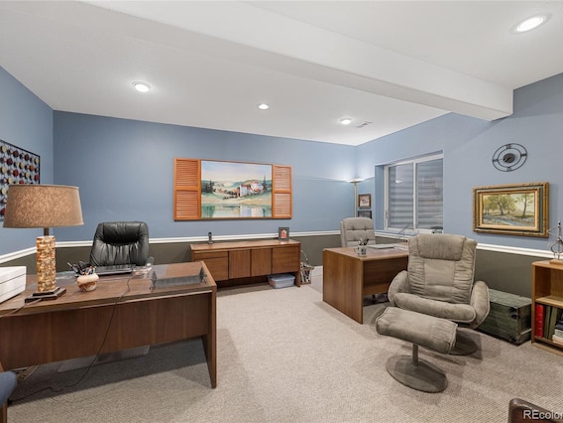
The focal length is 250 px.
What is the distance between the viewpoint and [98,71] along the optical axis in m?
2.34

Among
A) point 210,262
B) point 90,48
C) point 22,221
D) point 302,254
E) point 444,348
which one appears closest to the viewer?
point 22,221

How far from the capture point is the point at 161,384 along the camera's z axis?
181 cm

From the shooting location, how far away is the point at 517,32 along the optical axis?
2006 millimetres

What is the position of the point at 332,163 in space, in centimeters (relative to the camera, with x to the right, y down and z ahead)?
(102, -98, 513)

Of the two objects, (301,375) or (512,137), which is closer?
(301,375)

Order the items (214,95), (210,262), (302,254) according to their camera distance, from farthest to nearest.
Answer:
1. (302,254)
2. (210,262)
3. (214,95)

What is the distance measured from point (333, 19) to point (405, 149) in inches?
118

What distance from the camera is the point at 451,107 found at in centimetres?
275

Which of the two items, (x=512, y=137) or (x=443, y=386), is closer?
(x=443, y=386)

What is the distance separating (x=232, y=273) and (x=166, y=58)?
2.78 m

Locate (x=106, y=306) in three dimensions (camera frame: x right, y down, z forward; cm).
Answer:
(-121, 65, 167)

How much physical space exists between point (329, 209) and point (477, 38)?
3363mm

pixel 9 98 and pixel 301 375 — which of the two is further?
pixel 9 98

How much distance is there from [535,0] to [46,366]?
445 cm

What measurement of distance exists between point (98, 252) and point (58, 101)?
77.4 inches

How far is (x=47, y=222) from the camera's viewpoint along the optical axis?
1.41 metres

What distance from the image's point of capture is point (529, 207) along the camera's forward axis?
9.14 feet

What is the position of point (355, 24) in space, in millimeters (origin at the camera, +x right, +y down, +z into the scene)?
(538, -1380, 1874)

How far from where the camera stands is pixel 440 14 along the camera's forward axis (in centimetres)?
180

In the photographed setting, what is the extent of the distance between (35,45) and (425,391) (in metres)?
3.96

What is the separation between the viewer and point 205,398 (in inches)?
66.6

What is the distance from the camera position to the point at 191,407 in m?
1.61
